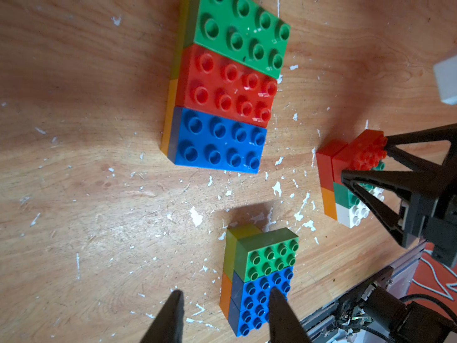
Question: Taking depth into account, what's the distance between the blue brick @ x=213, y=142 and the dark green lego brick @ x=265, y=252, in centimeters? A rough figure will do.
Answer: about 11cm

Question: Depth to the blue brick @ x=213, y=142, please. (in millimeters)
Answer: about 134mm

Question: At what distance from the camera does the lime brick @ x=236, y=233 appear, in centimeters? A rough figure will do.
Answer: about 21cm

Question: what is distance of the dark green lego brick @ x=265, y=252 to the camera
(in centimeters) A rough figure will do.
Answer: about 19cm

